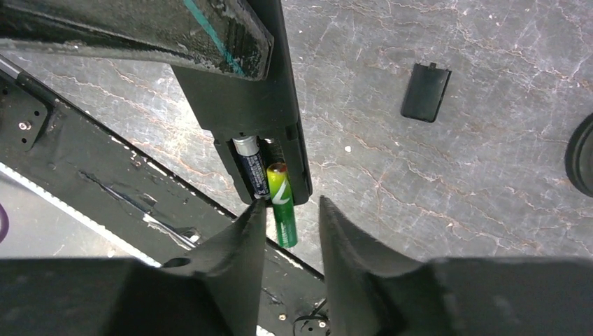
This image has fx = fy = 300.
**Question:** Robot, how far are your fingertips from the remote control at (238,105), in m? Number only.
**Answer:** 0.062

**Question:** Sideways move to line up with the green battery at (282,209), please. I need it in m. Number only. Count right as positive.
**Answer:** -0.004

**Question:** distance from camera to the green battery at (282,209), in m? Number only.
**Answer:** 0.143

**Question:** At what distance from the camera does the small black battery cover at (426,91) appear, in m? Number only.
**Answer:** 0.321

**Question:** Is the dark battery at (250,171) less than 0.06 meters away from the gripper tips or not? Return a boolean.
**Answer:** True

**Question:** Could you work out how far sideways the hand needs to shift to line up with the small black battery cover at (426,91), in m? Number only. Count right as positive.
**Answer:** 0.142

